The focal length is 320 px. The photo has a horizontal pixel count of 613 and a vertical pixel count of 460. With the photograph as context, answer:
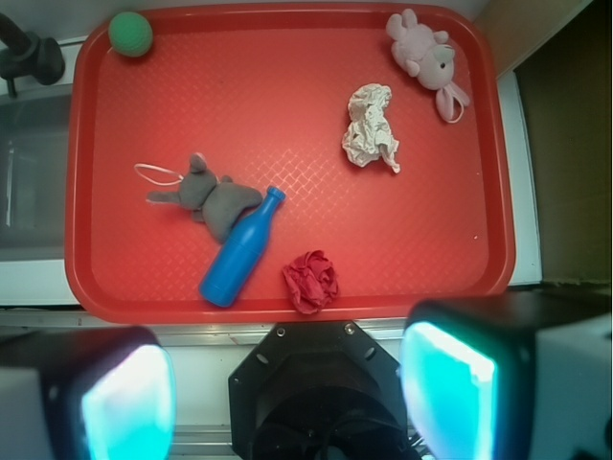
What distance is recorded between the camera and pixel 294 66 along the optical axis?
0.303 metres

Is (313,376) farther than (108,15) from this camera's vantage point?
No

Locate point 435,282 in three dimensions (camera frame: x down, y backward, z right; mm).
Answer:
(45, -292, 135)

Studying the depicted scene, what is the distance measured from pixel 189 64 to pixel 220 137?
0.268ft

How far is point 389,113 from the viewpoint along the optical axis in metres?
0.302

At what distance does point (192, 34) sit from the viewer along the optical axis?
0.995 feet

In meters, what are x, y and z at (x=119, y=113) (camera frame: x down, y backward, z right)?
(-0.116, -0.295, -0.165)

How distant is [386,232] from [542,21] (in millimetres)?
224

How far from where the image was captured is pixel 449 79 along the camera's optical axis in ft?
0.943

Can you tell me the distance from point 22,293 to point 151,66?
25.3 cm

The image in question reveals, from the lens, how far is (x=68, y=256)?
0.900 feet

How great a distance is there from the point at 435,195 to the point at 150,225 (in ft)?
0.882

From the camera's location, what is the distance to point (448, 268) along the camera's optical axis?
11.55 inches

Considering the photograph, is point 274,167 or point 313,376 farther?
point 274,167

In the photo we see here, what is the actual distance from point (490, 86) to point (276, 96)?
21.1cm

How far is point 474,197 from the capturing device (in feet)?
0.980

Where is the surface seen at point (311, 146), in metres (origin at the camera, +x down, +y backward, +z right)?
(-0.083, -0.298, 0.019)

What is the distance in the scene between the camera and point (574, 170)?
0.261 metres

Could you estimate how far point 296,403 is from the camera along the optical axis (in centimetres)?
20.0

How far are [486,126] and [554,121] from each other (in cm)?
6.4
